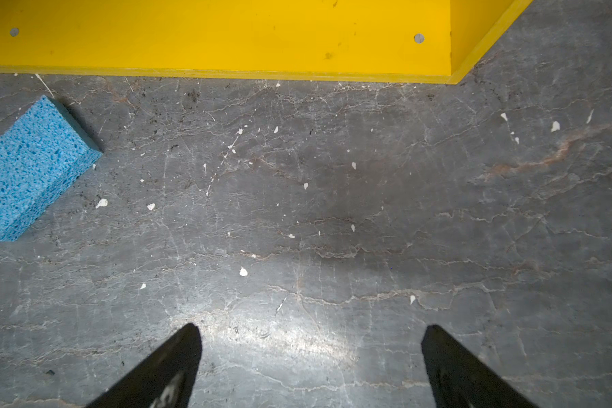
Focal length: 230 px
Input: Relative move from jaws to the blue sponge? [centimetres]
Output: 26 cm to the left, 3 cm up and 16 cm forward
